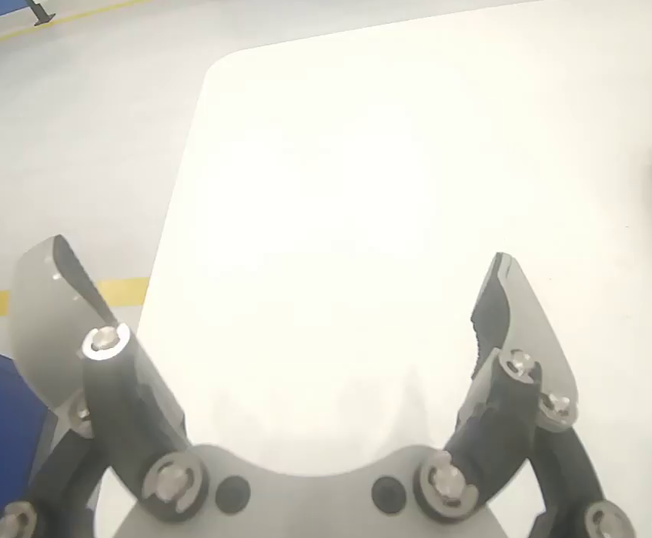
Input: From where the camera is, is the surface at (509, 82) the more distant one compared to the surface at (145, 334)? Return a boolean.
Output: true
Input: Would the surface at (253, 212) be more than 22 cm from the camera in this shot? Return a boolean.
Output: true
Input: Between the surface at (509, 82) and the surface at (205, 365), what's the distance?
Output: roughly 41.1 cm
